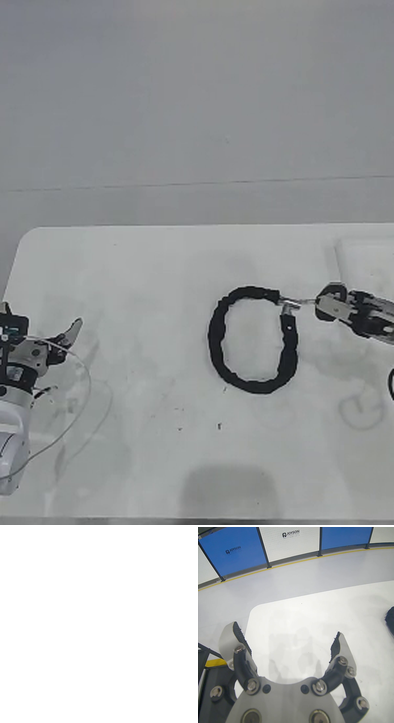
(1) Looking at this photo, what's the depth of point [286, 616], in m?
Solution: 0.343 metres
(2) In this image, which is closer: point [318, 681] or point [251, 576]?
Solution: point [318, 681]
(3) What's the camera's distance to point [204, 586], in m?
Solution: 2.497 metres
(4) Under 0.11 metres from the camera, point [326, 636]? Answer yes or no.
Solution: no
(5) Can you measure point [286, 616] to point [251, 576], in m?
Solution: 2.772 metres
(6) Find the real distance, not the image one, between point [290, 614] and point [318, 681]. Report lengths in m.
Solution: 0.299 metres
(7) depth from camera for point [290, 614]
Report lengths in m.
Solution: 0.348 metres
